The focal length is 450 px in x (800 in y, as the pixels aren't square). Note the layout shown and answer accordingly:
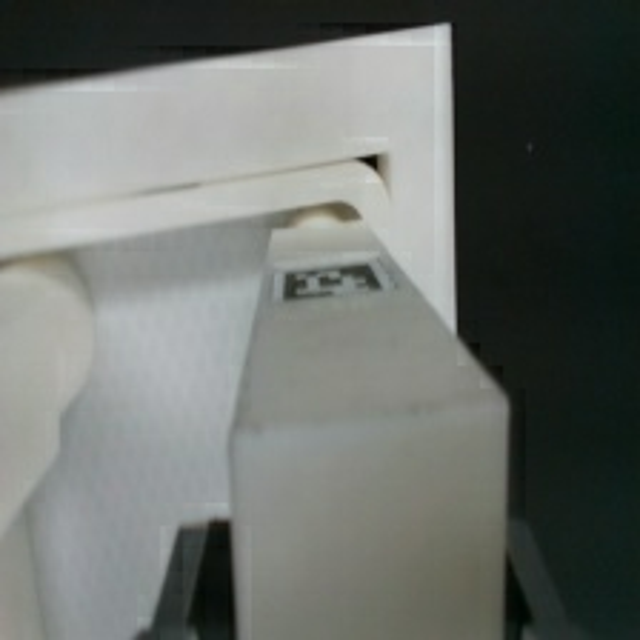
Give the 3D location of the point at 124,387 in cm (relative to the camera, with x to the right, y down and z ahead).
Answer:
(-7.9, 1.6, 17.8)

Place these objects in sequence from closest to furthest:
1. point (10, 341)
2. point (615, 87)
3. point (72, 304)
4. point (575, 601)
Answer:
point (10, 341), point (72, 304), point (615, 87), point (575, 601)

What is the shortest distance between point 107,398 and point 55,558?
0.149 ft

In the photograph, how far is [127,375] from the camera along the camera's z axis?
177 millimetres

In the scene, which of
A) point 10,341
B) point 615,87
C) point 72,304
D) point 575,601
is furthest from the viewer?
point 575,601

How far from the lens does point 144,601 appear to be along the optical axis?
0.190m

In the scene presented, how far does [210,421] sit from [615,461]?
0.572ft

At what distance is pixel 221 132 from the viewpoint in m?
0.143

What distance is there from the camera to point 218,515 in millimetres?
187

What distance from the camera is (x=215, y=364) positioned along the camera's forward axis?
179 millimetres

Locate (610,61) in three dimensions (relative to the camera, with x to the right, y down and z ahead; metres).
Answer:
(0.111, -0.055, 0.176)

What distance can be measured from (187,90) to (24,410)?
0.071 metres

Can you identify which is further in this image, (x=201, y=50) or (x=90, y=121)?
(x=201, y=50)

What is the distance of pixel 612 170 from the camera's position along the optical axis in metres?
0.181

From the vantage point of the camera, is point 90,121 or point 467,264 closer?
point 90,121

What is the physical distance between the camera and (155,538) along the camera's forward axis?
0.612 feet

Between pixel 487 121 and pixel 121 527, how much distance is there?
17.3cm

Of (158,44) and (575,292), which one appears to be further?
(575,292)

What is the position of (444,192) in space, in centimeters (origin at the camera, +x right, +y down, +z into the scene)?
(4.0, -2.3, 14.9)

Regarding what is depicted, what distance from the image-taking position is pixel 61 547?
0.185m

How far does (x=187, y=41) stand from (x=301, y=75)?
0.052m

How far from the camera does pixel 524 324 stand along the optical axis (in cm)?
18.7

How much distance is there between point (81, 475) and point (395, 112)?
5.72 inches
